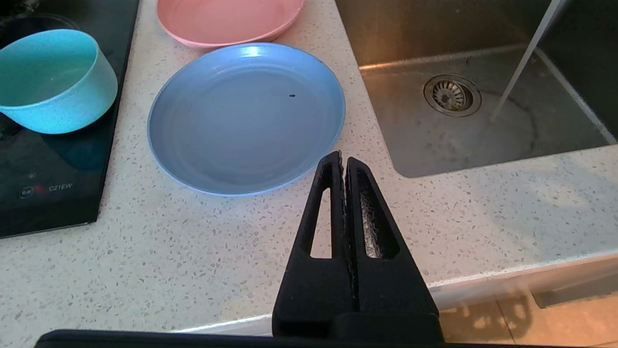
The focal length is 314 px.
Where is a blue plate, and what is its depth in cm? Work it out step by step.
Location: (246, 116)
Opposite edges: (147, 132), (345, 107)
Apparent size = √((345 - 147)² + (132 - 107)²) = 200 px
Actual size ≈ 20.0 cm
Depth = focal length · actual size / apparent size = 314 · 20.0 / 200 = 31.4 cm
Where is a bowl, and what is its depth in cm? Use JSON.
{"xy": [53, 80], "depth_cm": 36.0}
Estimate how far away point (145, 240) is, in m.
0.28
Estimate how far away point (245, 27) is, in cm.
42.5
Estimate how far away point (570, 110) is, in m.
0.62
